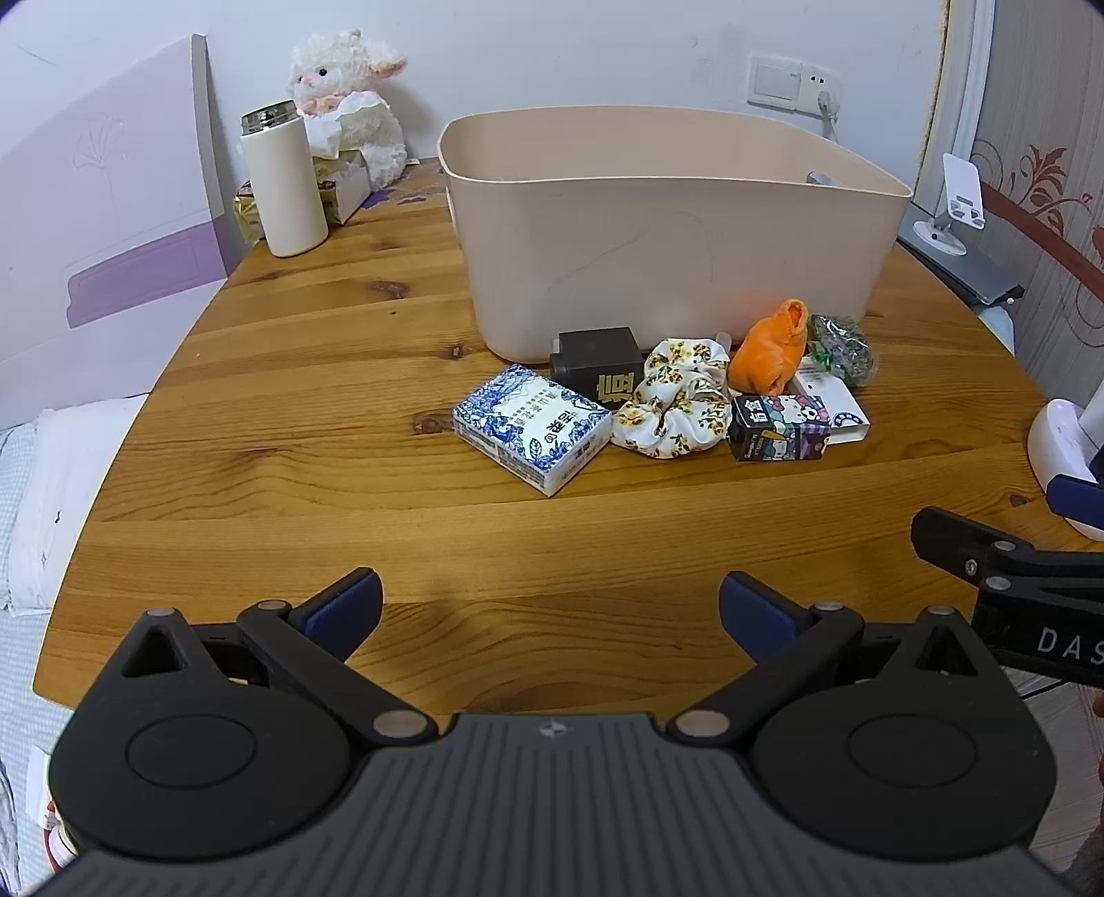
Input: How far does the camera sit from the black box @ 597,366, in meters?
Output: From the lens, the black box @ 597,366 is about 0.25 m away.
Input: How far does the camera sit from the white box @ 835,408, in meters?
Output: From the lens, the white box @ 835,408 is about 0.25 m away.
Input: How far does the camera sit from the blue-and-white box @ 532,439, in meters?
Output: From the lens, the blue-and-white box @ 532,439 is about 0.23 m away.
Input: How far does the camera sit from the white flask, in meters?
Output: From the lens, the white flask is about 0.38 m away.
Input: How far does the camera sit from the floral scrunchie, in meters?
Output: From the lens, the floral scrunchie is about 0.25 m away.
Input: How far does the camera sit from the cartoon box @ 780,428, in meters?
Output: From the lens, the cartoon box @ 780,428 is about 0.23 m away.
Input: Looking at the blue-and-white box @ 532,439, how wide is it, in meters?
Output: The blue-and-white box @ 532,439 measures 0.07 m across.
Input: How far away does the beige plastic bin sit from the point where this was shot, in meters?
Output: The beige plastic bin lies at roughly 0.23 m from the camera.
